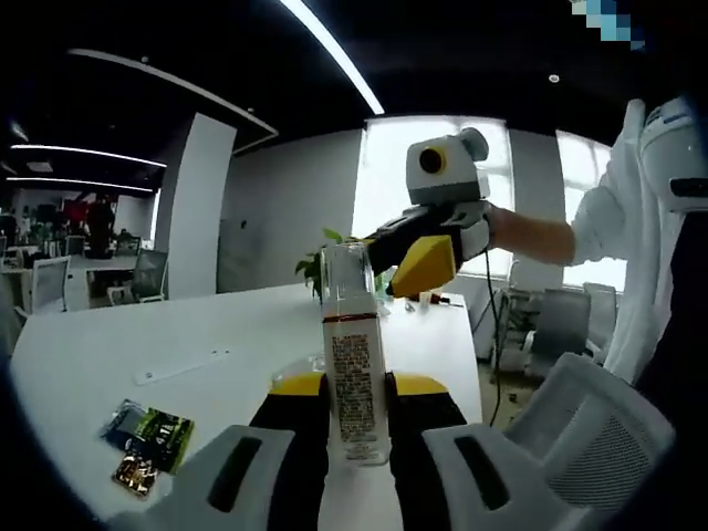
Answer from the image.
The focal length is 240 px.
- How far is the spot at pixel 448,291 from me, looking through this camera? No need to be exact.
- approx. 2.3 m
- How far is the spot at pixel 407,381 from me, looking through this camera? No need to be exact.
- approx. 0.1 m
- How far is the spot at pixel 305,151 from me, looking through this camera? No need to be exact.
- approx. 2.9 m
- How far is the spot at pixel 498,142 from me, looking through this camera? No need to be exact.
- approx. 2.0 m
